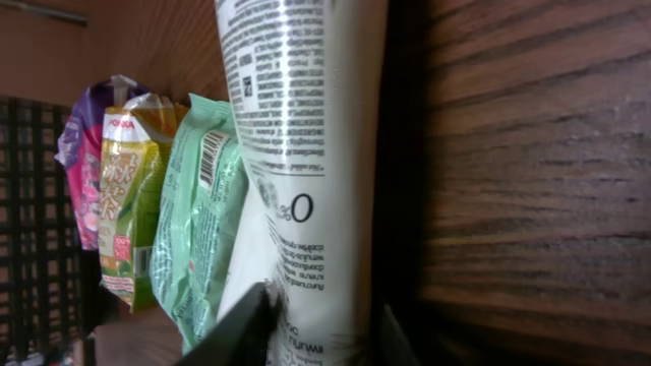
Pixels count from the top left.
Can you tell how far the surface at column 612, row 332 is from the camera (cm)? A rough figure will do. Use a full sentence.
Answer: Along the camera's viewing axis, the surface at column 612, row 332 is 6cm out.
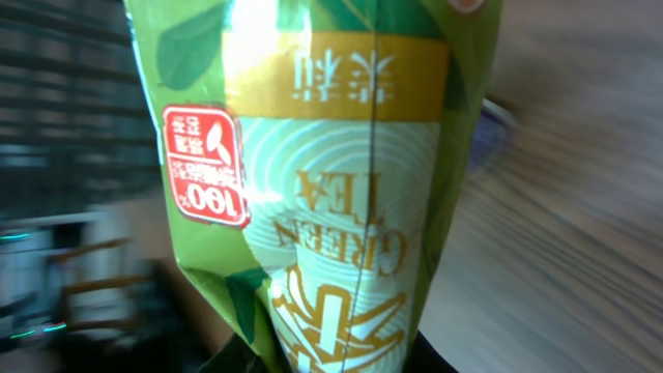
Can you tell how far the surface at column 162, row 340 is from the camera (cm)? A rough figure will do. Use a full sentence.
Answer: Along the camera's viewing axis, the surface at column 162, row 340 is 41cm out.
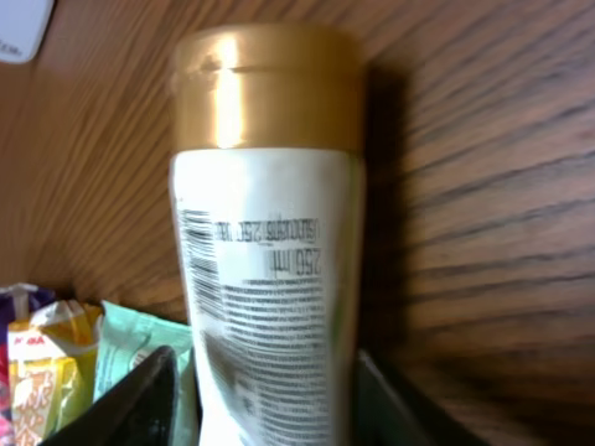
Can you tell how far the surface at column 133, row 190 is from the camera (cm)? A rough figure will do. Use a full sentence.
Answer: Along the camera's viewing axis, the surface at column 133, row 190 is 21cm out.
